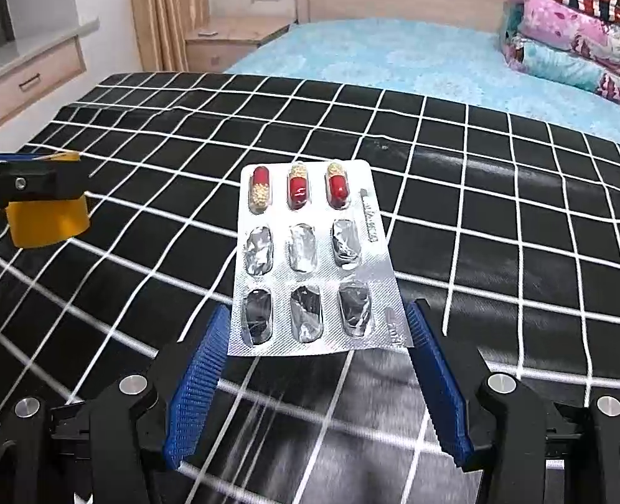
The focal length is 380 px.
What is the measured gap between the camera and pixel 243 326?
4.56 inches

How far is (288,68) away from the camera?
1.105 meters

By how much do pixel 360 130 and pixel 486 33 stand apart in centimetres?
158.8

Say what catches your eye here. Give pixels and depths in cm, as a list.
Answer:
- checked cloth [574,216]: 24.8 cm
- silver pill blister pack [309,253]: 12.8 cm
- nightstand [232,43]: 151.7 cm

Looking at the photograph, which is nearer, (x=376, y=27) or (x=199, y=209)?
(x=199, y=209)

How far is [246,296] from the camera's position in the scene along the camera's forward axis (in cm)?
12.2

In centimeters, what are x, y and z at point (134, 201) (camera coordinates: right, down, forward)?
(-14.4, -3.9, 28.9)

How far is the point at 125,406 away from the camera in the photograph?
0.224 ft

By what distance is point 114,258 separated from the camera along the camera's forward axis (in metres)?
0.250

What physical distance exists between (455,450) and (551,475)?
0.447 ft

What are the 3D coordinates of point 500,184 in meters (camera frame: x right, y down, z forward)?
(0.153, -0.053, 0.275)

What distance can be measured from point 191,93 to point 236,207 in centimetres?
21.9

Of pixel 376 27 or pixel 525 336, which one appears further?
pixel 376 27

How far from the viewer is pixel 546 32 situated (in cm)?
97.0

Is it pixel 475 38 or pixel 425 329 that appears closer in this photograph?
pixel 425 329

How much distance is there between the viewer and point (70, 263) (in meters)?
0.248

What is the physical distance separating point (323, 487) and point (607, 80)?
1.521m

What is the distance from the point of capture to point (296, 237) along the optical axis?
0.131m
